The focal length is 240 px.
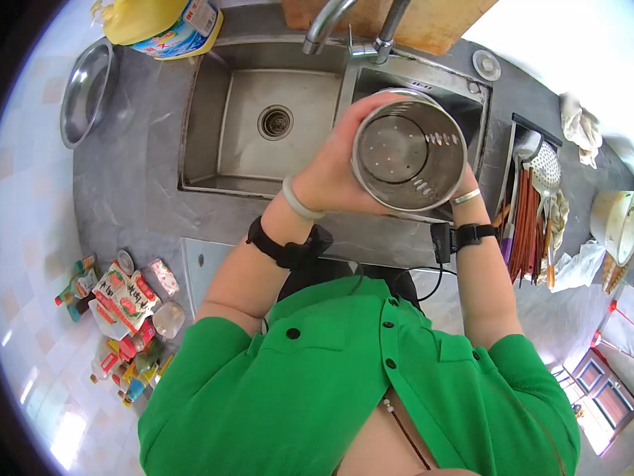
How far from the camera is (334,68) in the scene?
23.93 inches

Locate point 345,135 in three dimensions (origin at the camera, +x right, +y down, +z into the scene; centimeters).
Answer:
(2.3, -8.9, 19.8)

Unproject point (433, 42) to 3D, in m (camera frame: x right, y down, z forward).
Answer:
(0.222, -0.416, 0.344)

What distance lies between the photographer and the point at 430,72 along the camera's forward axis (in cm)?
41.8

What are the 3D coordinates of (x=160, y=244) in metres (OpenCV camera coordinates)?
(-0.447, 0.016, 0.588)

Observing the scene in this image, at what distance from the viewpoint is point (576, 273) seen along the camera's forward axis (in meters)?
0.516

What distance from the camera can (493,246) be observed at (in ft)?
1.024

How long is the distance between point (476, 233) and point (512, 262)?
25.3 cm

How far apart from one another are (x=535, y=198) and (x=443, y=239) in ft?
1.003

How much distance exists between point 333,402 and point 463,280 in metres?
0.291

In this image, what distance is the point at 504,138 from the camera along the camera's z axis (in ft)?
1.394

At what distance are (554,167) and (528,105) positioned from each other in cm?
18.7

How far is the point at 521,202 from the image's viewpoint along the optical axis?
399 mm

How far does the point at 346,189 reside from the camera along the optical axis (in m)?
0.224

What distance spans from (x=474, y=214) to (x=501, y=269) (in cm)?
10.4

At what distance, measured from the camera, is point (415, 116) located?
0.930 ft

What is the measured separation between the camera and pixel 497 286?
28.0 cm

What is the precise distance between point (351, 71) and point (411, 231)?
0.387 m
